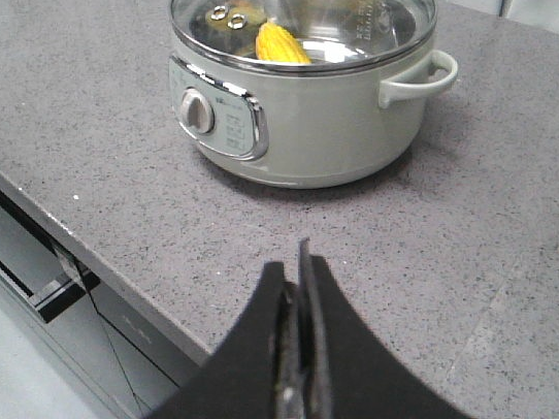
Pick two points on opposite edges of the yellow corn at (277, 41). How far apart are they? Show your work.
Real size ≈ 4.8 cm
Edges: (256, 39), (301, 44)
Size in the image = √((301 - 256)² + (44 - 39)²) = 45 px
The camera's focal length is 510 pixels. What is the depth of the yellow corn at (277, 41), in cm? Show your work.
Distance from the camera = focal length · real size / size in the image = 510 · 4.8 / 45 = 54.4 cm
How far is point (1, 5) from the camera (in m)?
0.780
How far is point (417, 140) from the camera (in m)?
0.529
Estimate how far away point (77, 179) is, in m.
0.487
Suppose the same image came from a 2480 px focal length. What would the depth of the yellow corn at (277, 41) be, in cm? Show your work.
Distance from the camera = focal length · real size / size in the image = 2480 · 4.8 / 45 = 264.5 cm
